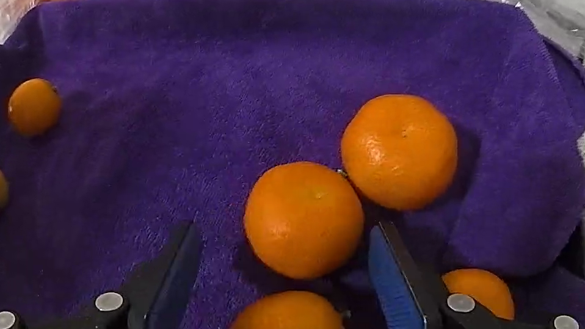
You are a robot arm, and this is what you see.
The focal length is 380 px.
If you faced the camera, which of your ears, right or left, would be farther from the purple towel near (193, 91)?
left

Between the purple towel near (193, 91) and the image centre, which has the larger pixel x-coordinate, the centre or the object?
the centre

